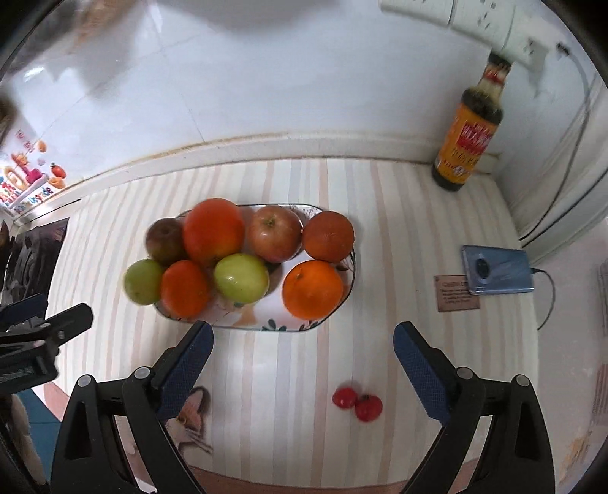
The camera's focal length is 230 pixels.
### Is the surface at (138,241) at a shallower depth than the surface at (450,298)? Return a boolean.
False

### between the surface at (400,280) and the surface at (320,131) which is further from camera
The surface at (320,131)

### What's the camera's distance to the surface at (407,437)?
7.8 inches

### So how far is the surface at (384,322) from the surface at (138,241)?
15.4 inches

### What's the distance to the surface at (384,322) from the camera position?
10.1 inches

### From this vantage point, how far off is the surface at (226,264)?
9.0 inches

